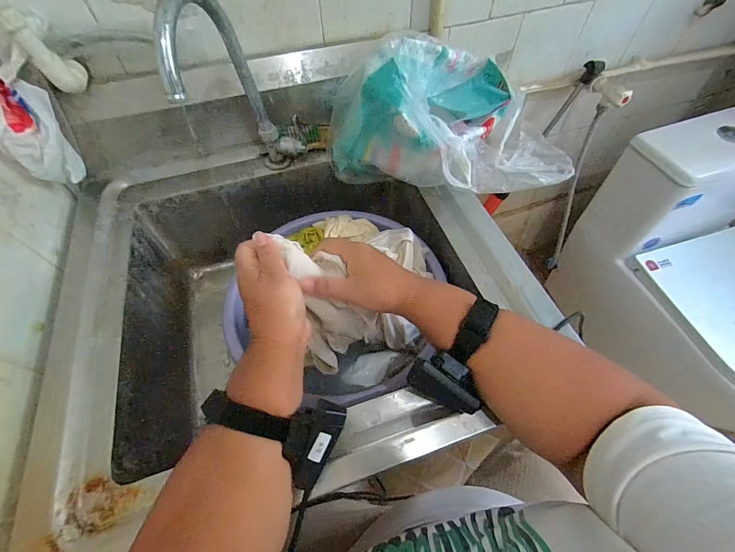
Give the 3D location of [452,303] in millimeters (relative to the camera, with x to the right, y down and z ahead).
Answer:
(84, 27, 328)

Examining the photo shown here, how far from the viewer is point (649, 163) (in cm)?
71.5

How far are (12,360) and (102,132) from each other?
1.109 ft

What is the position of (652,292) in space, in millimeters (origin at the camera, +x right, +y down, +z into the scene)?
(702, 40, 818)

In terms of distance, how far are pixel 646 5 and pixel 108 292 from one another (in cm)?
105.5

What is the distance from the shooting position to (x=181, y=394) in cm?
50.2

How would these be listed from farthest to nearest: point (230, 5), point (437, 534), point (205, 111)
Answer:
point (205, 111), point (230, 5), point (437, 534)

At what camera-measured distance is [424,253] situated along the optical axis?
0.527 meters

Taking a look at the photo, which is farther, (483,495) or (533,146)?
(533,146)

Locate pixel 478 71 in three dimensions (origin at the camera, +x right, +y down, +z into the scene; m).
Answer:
(0.161, -0.298, 0.483)

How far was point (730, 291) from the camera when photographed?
2.664ft

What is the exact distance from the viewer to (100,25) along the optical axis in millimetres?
436

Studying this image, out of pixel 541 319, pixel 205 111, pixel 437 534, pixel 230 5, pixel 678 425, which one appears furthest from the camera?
pixel 205 111

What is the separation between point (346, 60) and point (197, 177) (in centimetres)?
30.6

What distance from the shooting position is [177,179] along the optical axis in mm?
523

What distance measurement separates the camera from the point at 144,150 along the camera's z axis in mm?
538

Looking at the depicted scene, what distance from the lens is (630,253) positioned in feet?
2.734

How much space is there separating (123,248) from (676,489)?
621 millimetres

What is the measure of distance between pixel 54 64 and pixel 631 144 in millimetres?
1029

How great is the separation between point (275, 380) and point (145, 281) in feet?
1.102

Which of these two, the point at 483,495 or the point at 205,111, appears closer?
the point at 483,495

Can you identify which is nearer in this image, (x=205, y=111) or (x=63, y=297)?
(x=63, y=297)

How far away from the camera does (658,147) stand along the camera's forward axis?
0.687 meters
